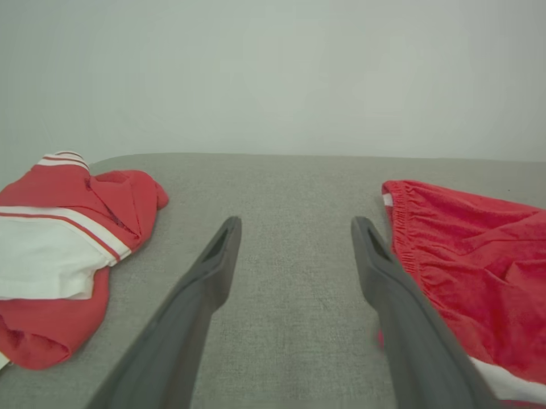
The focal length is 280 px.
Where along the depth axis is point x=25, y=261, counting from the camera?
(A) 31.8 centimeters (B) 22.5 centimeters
B

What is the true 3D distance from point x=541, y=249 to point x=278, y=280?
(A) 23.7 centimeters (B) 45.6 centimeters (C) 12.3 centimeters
A

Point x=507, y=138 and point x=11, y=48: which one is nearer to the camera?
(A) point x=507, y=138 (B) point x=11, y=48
B

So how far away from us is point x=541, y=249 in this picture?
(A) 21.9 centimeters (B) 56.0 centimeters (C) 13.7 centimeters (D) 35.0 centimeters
A

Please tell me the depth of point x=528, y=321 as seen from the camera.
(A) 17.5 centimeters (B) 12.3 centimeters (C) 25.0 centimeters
A

